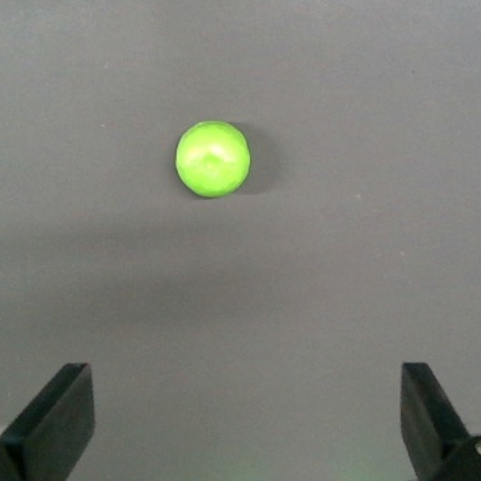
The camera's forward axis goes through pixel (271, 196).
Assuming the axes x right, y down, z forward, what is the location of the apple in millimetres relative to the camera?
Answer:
(-57, -36, 514)
